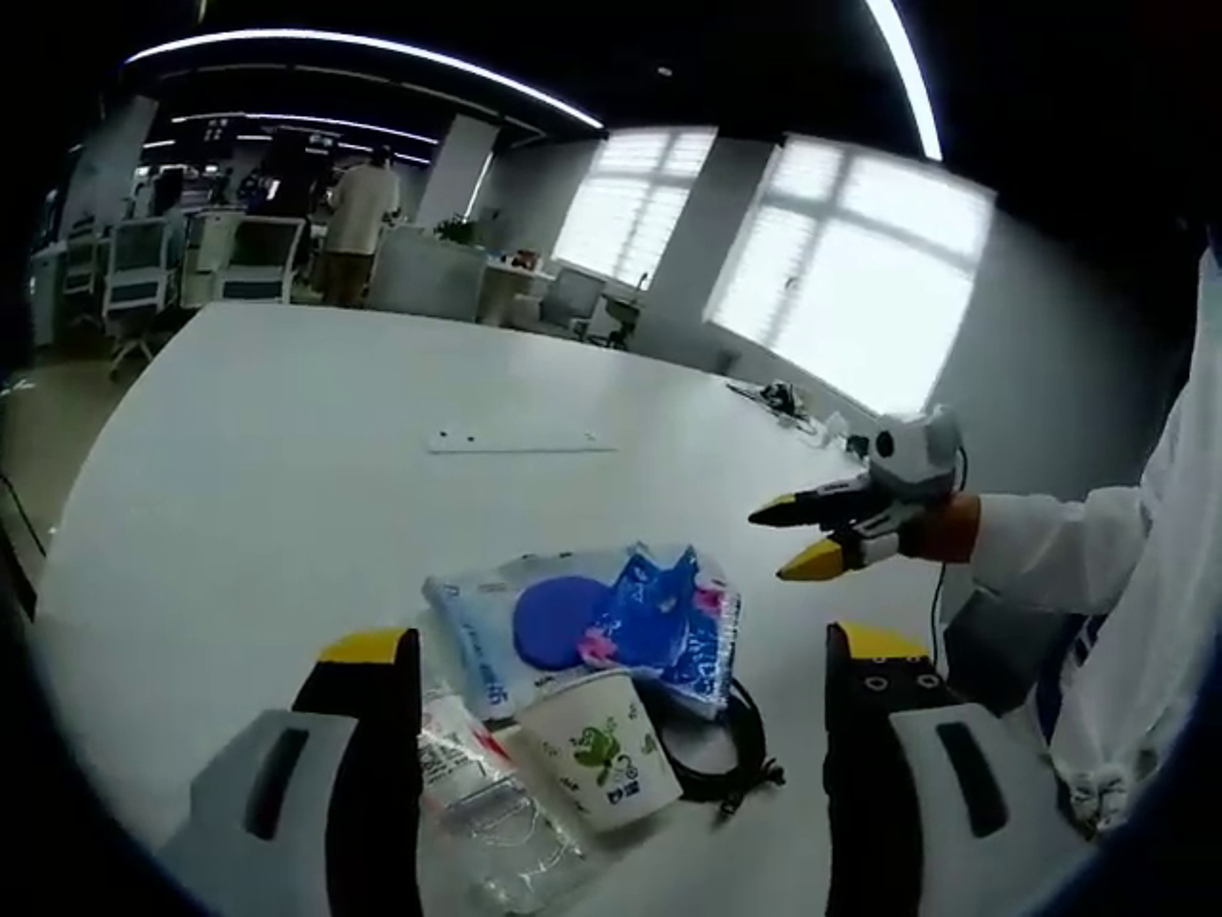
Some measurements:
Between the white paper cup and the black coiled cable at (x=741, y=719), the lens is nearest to the white paper cup.
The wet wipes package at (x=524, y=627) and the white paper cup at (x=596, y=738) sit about 113 mm from each other.
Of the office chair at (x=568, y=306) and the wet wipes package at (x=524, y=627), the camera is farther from the office chair.
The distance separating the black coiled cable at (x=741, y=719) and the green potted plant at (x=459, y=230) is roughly 3790 mm.
